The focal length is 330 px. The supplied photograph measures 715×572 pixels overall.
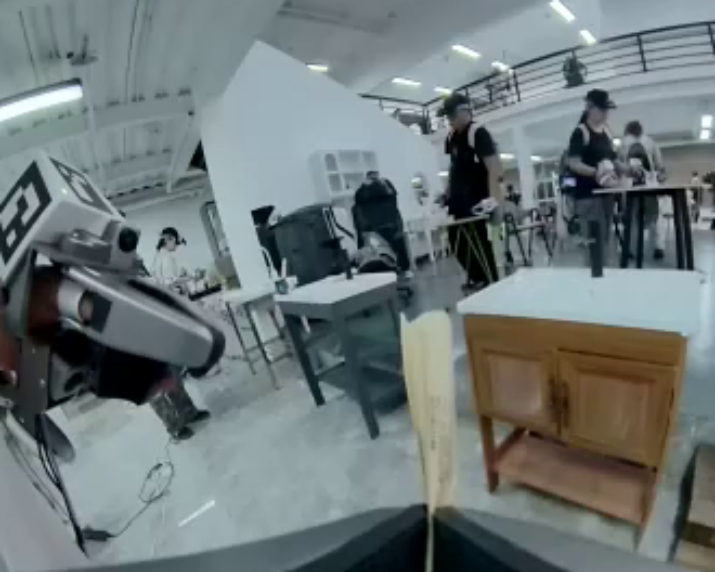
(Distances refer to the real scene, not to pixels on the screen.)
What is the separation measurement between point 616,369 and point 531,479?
2.023ft

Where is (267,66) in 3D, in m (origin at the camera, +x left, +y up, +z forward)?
(1.178, 2.682, 3.798)

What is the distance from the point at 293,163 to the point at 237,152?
855 mm

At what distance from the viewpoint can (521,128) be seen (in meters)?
5.42

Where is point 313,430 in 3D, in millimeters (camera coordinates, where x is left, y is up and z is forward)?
(295, -859, 1881)

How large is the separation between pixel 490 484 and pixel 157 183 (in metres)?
6.53

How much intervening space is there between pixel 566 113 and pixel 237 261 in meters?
5.56

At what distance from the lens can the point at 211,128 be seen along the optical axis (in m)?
3.12

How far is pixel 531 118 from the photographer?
5197 millimetres

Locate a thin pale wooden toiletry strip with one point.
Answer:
(425, 408)

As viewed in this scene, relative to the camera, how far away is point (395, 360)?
6.635ft

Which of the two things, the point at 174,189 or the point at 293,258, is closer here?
the point at 293,258

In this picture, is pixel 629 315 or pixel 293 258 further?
pixel 293 258

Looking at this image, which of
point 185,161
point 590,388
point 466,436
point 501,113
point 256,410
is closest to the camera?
point 590,388

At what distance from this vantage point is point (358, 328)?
208.0cm

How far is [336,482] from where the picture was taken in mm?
1375

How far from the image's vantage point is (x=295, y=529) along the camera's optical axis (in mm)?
1153

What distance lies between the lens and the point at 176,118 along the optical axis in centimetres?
343.3
